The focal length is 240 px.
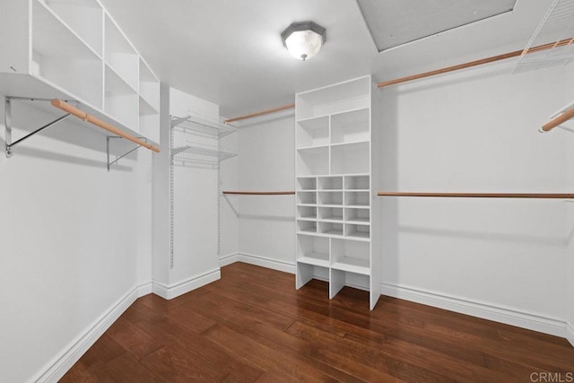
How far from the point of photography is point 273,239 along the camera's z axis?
3.34m

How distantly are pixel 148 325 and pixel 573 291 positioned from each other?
3204 mm

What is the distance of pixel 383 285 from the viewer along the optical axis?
8.21 feet

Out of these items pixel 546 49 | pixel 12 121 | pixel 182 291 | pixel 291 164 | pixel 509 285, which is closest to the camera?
pixel 12 121

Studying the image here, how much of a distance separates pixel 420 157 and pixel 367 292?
4.95 ft

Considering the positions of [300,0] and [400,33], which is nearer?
[300,0]

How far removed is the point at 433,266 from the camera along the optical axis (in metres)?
2.25

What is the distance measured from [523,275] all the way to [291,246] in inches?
88.0

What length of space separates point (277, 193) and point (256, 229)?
3.11 ft

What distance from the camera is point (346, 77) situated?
7.79 feet

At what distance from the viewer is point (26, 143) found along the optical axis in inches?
50.4

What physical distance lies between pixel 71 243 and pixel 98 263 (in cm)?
34

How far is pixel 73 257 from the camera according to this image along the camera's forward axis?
5.27 ft

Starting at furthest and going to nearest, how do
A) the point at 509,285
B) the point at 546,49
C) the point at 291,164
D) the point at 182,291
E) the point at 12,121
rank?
the point at 291,164, the point at 182,291, the point at 509,285, the point at 546,49, the point at 12,121

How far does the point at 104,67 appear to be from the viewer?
1402 mm

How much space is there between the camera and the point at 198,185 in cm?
277

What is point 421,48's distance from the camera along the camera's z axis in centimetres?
191

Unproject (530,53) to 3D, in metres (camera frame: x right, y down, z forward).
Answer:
(1.59, -0.90, 1.56)

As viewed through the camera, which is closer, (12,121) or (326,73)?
(12,121)

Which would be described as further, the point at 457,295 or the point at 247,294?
the point at 247,294

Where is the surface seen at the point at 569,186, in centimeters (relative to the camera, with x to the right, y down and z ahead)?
(203, -4, 171)

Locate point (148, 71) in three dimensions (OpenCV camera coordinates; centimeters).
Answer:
(-122, -106, 209)

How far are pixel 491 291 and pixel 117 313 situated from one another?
321 centimetres
